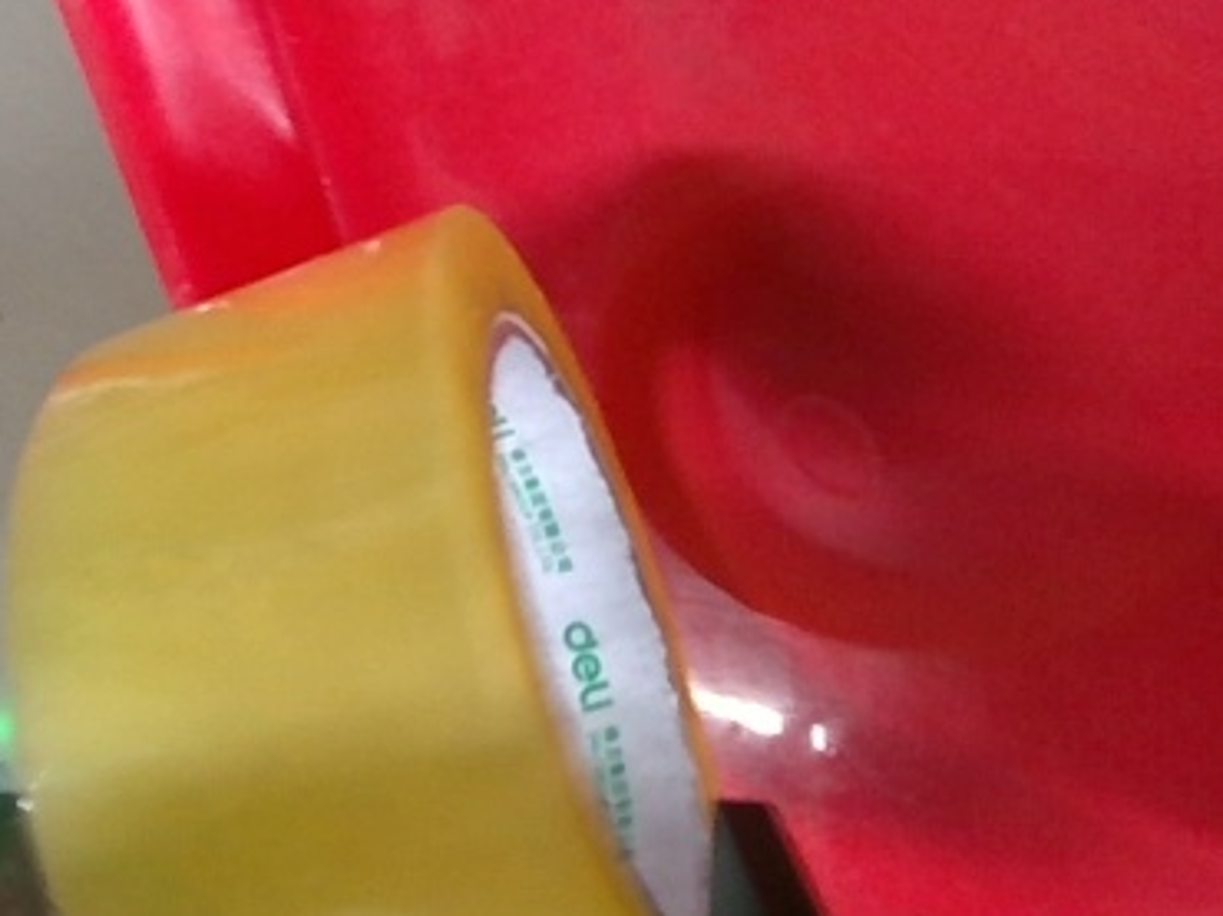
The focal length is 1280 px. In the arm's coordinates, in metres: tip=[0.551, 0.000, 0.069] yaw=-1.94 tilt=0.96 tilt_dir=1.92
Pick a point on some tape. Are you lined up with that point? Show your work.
Tape: pixel (305, 709)
Going straight down, the gripper lands at: (600, 669)
Offset right in the picture: about 0.010 m, ignoring height (the point only appears left of the landing spot because of the viewpoint)
Offset up in the picture: about 0.052 m, ignoring height (the point only appears below the landing spot because of the viewpoint)
Picture right, in the arm's axes = (cos(yaw), sin(yaw)) = (cos(-1.94), sin(-1.94)) = (-0.361, -0.933)
Picture up, in the arm's axes = (-sin(yaw), cos(yaw)) = (0.933, -0.361)
Move = offset right * picture right + offset up * picture up = 0.010 * (-0.361, -0.933) + 0.052 * (0.933, -0.361) = (0.045, -0.028) m
New position = tip + move = (0.551, 0.000) + (0.045, -0.028) = (0.596, -0.028) m
Length of the move = sqrt(0.045^2 + (-0.028)^2) = 0.053 m
Lined up (within 0.02 m)? 0.053 >= 0.02, so no
